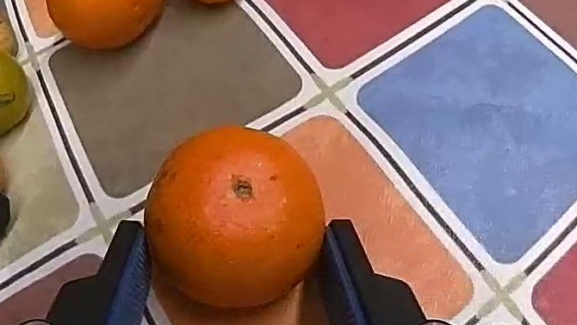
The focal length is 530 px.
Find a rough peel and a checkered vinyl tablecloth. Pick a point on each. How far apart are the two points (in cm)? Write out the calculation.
Rough peel: at (234, 215), depth ≈ 10.3 cm
Checkered vinyl tablecloth: at (484, 102), depth ≈ 14.6 cm
Difference across the image ≈ 7.7 cm
Depth difference = 14.6 - 10.3 = 4.3 cm
Total distance = sqrt(difference across the image^2 + depth difference^2) = sqrt(7.7^2 + 4.3^2) = 8.8 cm
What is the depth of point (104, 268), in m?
0.10
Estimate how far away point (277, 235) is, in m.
0.10
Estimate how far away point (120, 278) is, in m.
0.10
